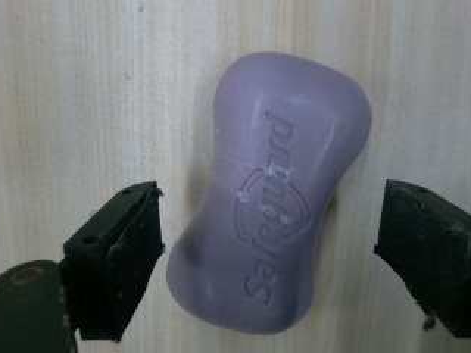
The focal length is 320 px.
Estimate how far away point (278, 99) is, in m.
0.08
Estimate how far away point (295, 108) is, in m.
0.08
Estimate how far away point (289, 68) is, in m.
0.09
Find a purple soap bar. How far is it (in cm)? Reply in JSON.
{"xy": [292, 113], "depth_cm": 8.5}
